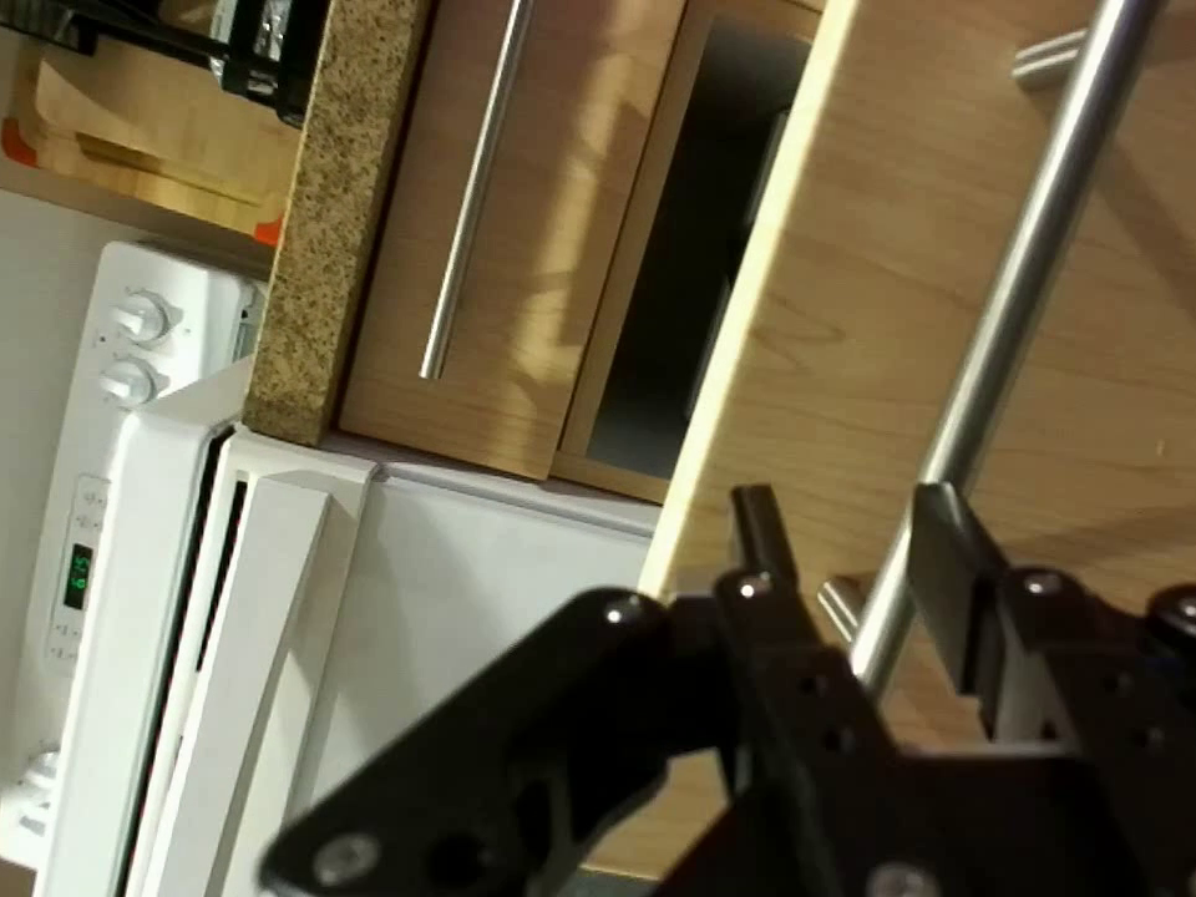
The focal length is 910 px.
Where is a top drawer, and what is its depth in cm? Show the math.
Pixel: (480, 415)
Edge pixels: (393, 186), (614, 242)
Size in the image = √((614 - 393)² + (242 - 186)²) = 228 px
Real size ≈ 12.2 cm
Depth = focal length · real size / size in the image = 910 · 12.2 / 228 = 48.7 cm
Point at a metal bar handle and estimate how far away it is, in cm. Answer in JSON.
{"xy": [1001, 340], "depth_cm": 18.0}
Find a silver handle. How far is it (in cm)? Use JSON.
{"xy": [507, 66], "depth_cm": 45.7}
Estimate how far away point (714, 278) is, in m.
0.57
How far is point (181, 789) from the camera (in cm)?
46.6
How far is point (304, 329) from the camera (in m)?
0.47
